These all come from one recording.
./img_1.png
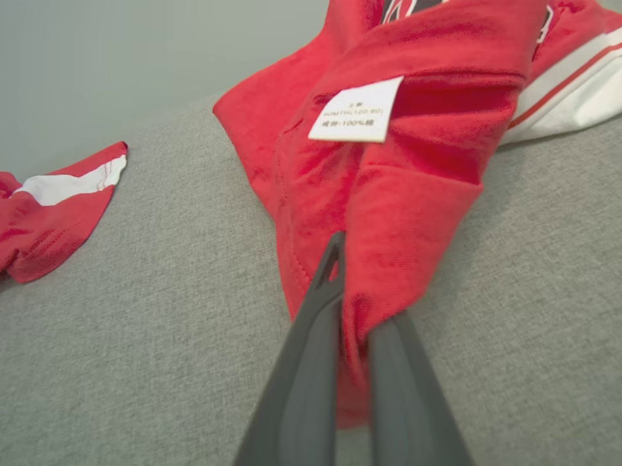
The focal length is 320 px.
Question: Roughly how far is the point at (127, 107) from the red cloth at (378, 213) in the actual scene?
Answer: The distance is about 657 mm.

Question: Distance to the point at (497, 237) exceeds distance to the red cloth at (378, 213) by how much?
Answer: Estimated 41 mm.

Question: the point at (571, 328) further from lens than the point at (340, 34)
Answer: No.

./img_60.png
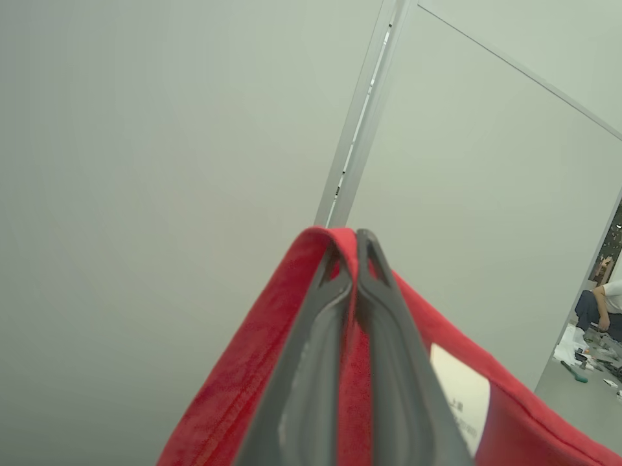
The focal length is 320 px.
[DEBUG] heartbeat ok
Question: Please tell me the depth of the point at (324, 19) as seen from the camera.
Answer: Roughly 565 mm.

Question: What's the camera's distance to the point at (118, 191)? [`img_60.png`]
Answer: The depth is 554 mm.

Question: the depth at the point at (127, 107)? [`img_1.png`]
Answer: The camera is 595 mm from the point at (127, 107).

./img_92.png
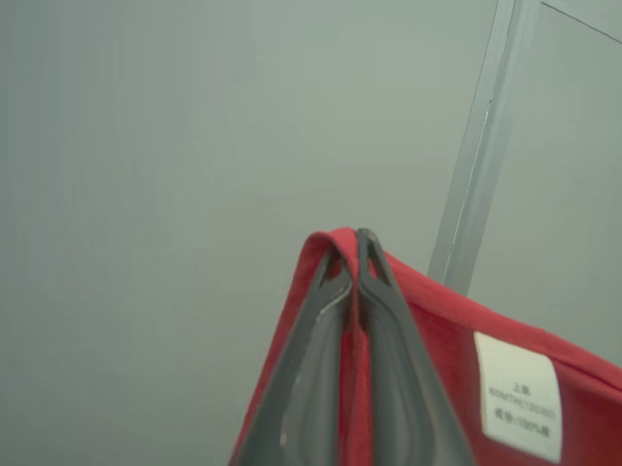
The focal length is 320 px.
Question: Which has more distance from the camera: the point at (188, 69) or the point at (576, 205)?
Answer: The farther one is the point at (576, 205).

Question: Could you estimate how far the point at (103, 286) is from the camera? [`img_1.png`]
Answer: It's 181 mm away.

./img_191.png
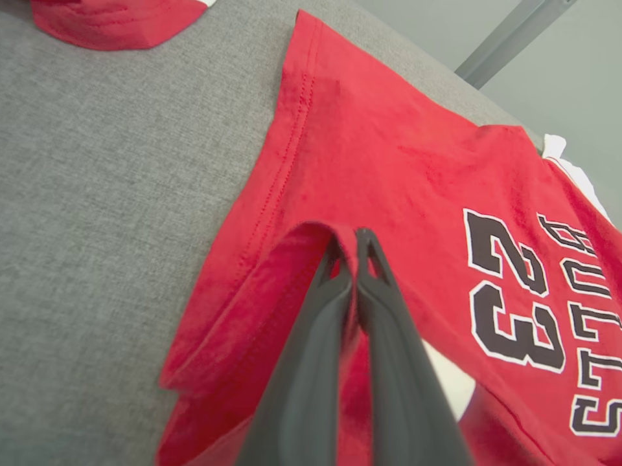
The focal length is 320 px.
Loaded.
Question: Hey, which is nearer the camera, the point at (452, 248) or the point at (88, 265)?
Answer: The point at (88, 265), I think.

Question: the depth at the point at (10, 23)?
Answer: 132 mm from the camera.

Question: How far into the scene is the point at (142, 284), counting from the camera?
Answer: Maybe 117 mm.

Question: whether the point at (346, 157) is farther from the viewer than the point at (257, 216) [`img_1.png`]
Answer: No.

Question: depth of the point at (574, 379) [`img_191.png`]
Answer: Estimated at 191 mm.

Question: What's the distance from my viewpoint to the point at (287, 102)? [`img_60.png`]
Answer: It's about 591 mm away.

